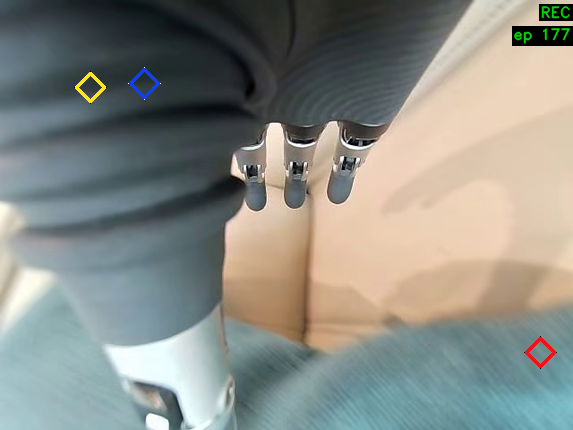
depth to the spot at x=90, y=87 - 3.9 centimetres.
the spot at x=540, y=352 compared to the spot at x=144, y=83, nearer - The spot at x=144, y=83.
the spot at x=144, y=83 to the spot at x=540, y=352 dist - 14.6 centimetres.
